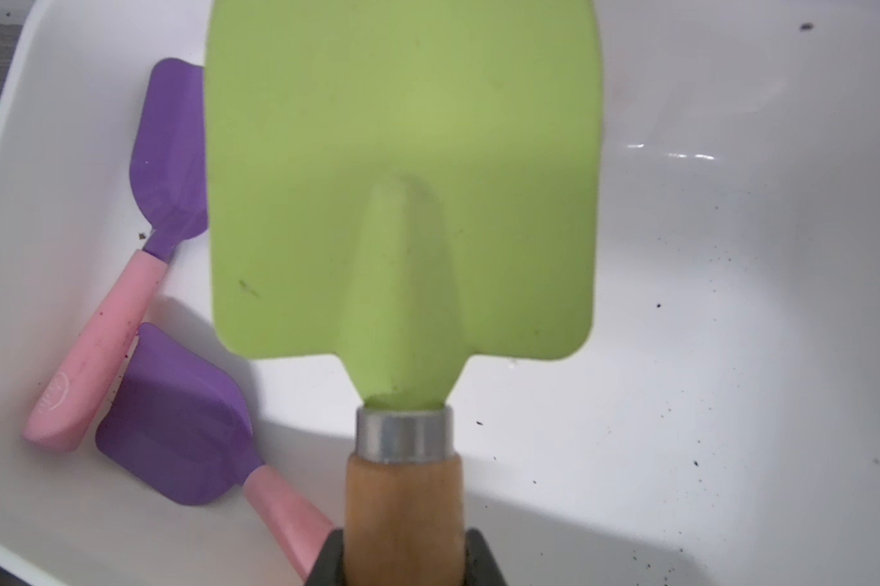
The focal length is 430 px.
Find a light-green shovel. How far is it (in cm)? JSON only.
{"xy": [402, 149], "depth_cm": 7.8}
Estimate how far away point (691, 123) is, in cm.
17.6
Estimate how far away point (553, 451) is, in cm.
19.0
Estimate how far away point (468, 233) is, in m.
0.079
